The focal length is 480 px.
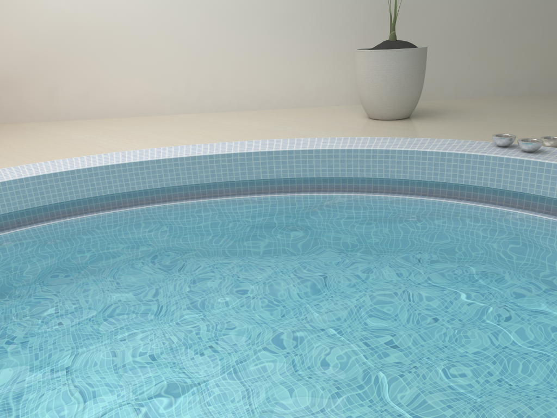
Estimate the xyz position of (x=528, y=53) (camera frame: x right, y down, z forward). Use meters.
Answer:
(2.82, -1.75, 5.43)

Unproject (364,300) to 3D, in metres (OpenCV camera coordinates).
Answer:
(0.37, 0.39, 2.07)

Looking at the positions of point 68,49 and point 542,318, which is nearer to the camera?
point 542,318

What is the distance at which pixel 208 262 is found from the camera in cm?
249

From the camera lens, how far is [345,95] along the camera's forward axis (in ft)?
18.2

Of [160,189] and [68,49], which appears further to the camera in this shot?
[68,49]

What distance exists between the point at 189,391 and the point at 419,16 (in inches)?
194

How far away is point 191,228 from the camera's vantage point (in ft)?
9.67

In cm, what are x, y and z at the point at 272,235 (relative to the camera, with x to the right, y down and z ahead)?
(-4, 15, 277)

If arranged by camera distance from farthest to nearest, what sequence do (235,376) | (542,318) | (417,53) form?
(417,53) → (542,318) → (235,376)

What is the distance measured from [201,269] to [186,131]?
2447 millimetres

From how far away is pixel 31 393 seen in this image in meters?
1.62

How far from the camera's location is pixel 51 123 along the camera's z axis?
17.9 feet

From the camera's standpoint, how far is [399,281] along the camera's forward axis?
2.20 m

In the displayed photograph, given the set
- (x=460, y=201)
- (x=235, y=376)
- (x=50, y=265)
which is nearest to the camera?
(x=235, y=376)

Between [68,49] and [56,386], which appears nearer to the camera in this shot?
[56,386]

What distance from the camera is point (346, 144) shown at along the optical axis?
3.36 metres

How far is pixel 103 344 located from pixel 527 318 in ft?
5.41

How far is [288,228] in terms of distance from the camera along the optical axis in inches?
113

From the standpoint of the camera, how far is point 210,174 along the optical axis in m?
3.36

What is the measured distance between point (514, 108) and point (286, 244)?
11.1 feet

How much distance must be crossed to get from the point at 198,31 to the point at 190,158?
257 cm

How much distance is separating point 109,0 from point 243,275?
415 cm
